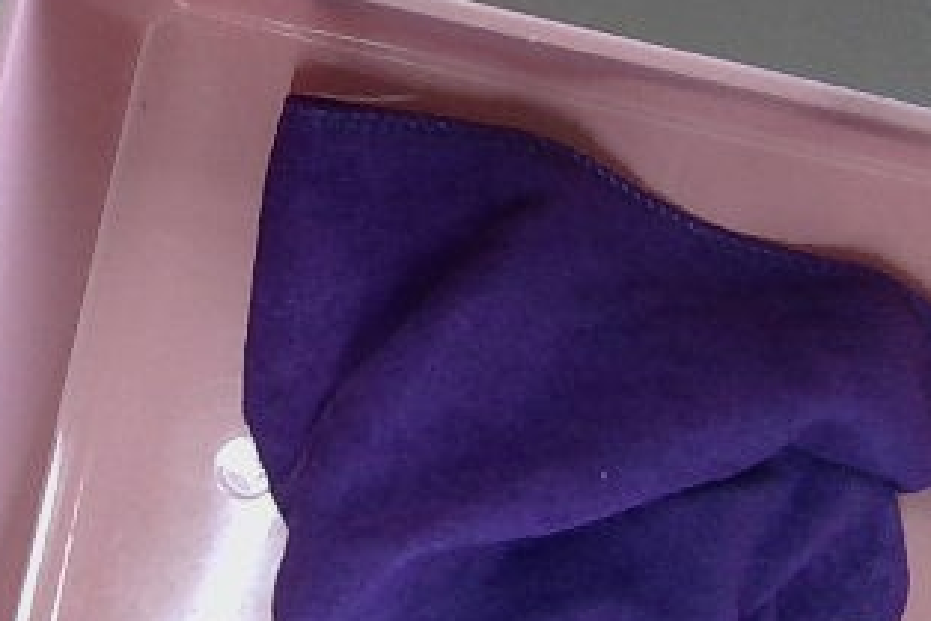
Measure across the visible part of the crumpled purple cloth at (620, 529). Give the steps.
True size ≈ 16.8 cm
Opposite edges: (249, 425), (902, 609)
Apparent size = √((902 - 249)² + (609 - 425)²) = 678 px
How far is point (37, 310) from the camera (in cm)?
30.8
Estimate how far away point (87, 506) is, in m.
0.355
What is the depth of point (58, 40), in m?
0.276
